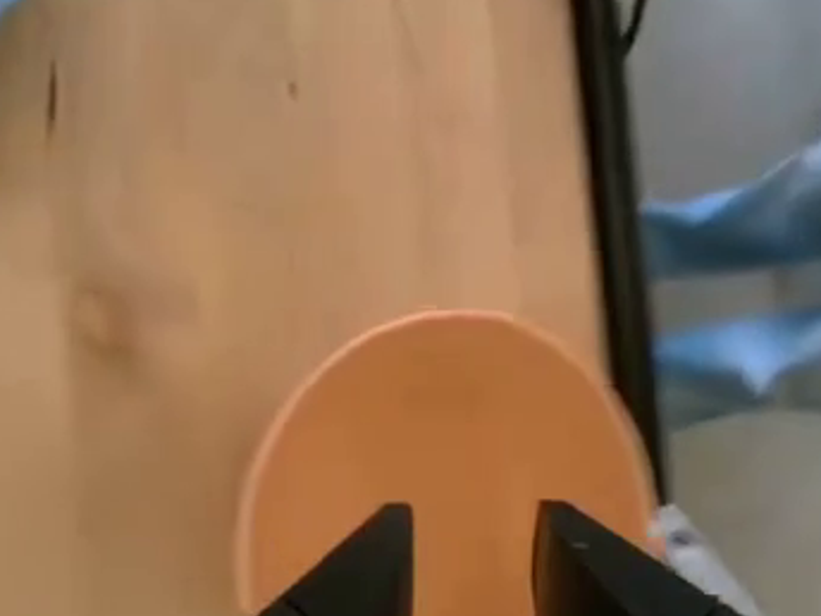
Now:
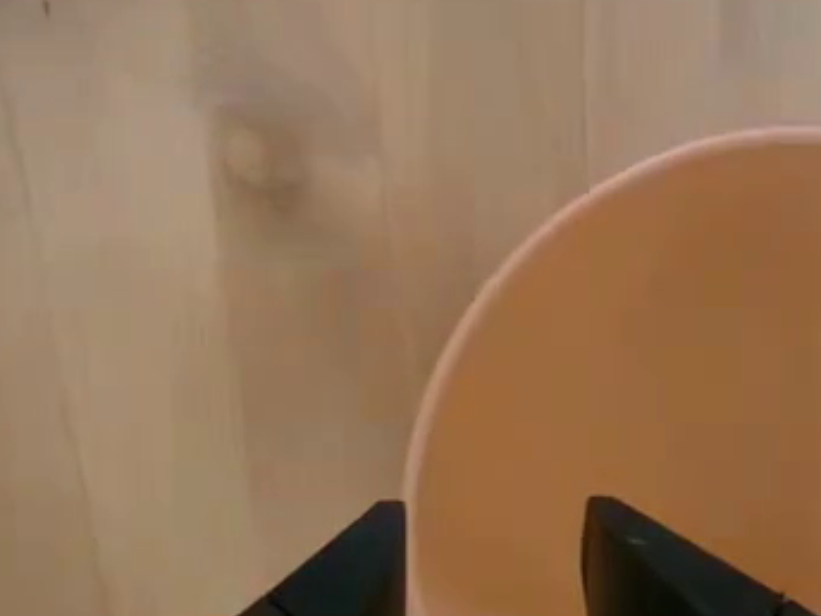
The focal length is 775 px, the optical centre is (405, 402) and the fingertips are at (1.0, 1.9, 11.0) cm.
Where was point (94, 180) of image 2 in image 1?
out of view
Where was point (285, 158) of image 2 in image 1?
[124, 325]
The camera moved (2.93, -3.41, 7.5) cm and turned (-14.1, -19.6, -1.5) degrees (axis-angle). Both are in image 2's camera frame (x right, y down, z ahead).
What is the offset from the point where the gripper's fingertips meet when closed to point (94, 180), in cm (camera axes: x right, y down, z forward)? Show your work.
In image 1: out of view, so can't triangulate
Depth by eye ≈ 20.5 cm
Right of the camera = (x - centre x) * depth / focal length = (94 - 405) * 20.5 / 775 = -8.2 cm
Down from the camera = (y - centre y) * depth / focal length = (180 - 402) * 20.5 / 775 = -5.9 cm
From the fingertips = (right, down, depth) - fingertips = (-8.2, -5.9, 20.5) - (1.0, 1.9, 11.0) = (-9.2, -7.8, 9.5) cm
Between the fingers? no
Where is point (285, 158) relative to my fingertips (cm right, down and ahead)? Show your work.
In image 1: (124, 325)
Lens distortion: small
Without the rotation = (124, 325) rotated by (14.1, 19.6, 1.5) degrees = (399, 129)
Shift in x = 399 - 285 = 114 px
Pixels from centre = 399 - 405 = -6 px
Depth = (focal length * move right - pixels from centre * move ahead) / shift = (775 * 2.93 - (-6) * 7.5) / 114 = (2270.75 - (-45)) / 114 = 2315.75 / 114 = 20.3 cm
Right of the camera = (x - centre x) * depth / focal length = (285 - 405) * 20.3 / 775 = -3.1 cm
Down from the camera = (y - centre y) * depth / focal length = (158 - 402) * 20.3 / 775 = -6.4 cm
From the fingertips = (right, down, depth) - fingertips = (-3.1, -6.4, 20.3) - (1.0, 1.9, 11.0) = (-4.1, -8.3, 9.3) cm
Between the fingers? no
